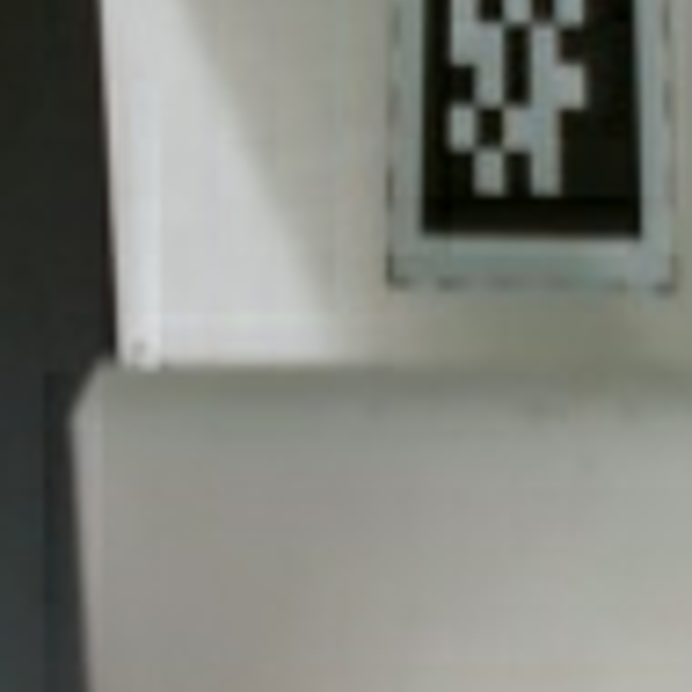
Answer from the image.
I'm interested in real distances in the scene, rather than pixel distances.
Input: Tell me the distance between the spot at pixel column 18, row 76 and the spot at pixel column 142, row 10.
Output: Around 3.9 centimeters.
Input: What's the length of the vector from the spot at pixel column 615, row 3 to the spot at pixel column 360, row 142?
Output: Around 2.2 centimeters.
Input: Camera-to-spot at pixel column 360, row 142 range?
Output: Around 9.4 centimeters.
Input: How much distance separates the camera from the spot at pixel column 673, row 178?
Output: Around 9.1 centimeters.
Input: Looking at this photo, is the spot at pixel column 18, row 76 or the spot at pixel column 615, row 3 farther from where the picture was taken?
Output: The spot at pixel column 18, row 76.
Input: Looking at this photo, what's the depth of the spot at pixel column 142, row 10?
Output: Around 9.7 centimeters.
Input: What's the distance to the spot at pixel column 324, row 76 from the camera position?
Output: Around 9.4 centimeters.
